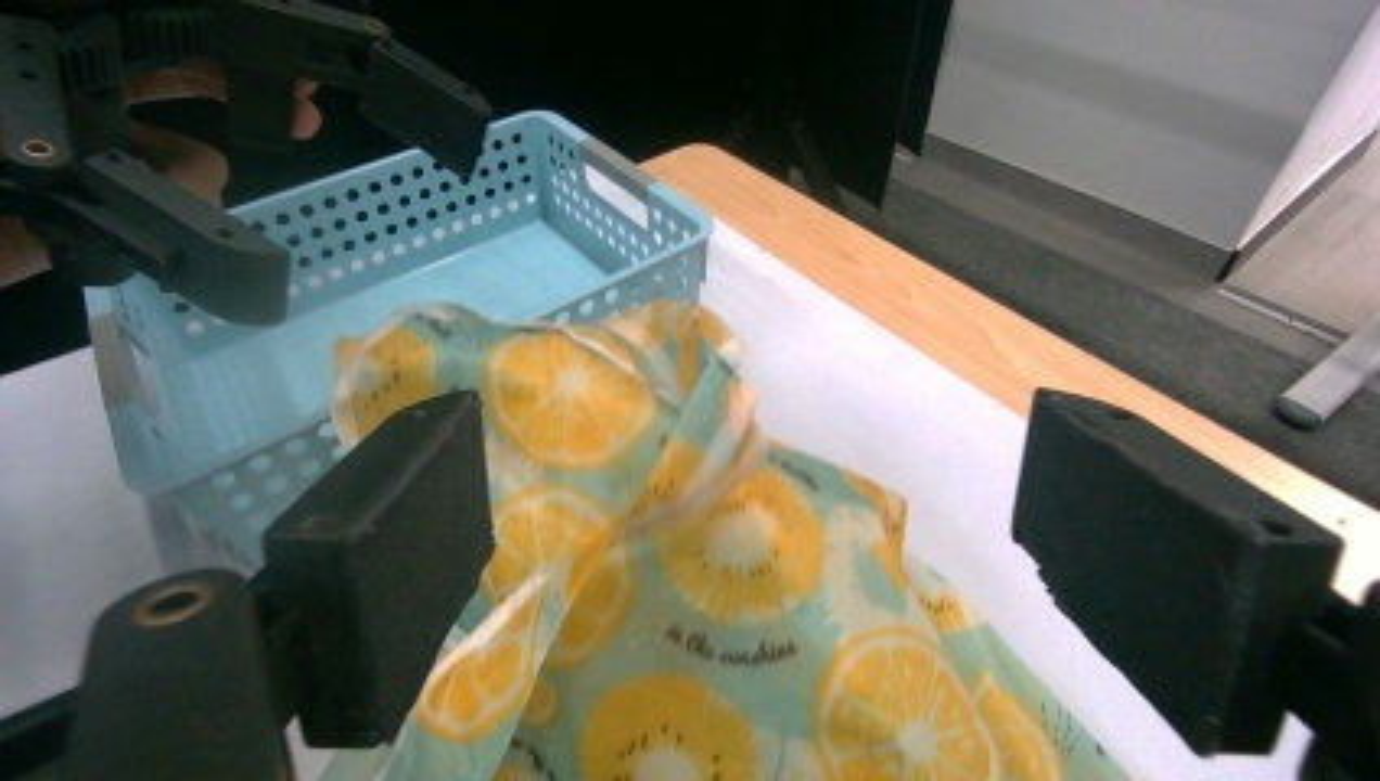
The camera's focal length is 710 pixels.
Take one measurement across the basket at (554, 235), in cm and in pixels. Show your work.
Real span ≈ 30.0 cm
Edge pixels: (118, 455), (624, 160)
Apparent span = √((624 - 118)² + (455 - 160)²) = 586 px
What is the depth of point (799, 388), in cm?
40.4
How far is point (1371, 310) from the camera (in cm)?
134.9
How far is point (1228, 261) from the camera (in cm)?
141.1
